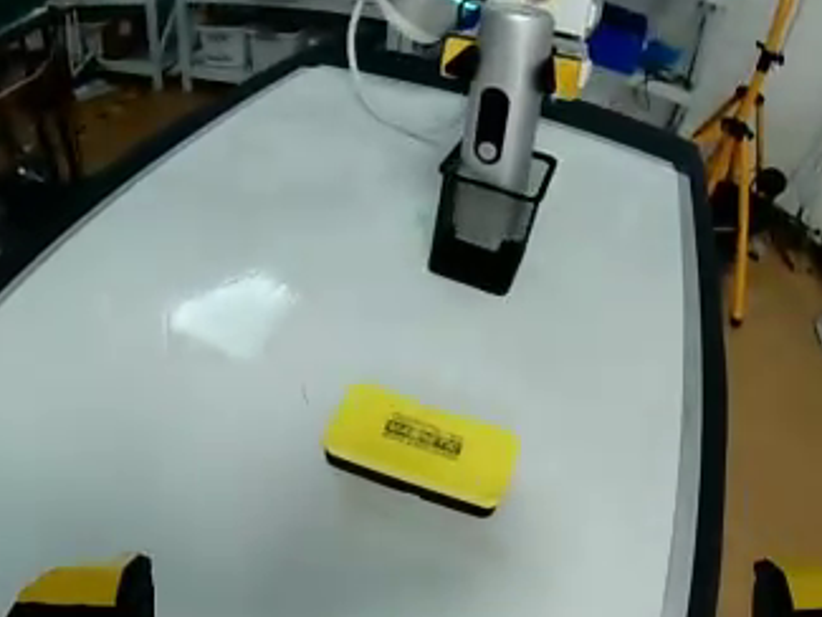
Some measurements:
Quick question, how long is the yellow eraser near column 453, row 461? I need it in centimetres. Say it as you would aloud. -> eleven centimetres
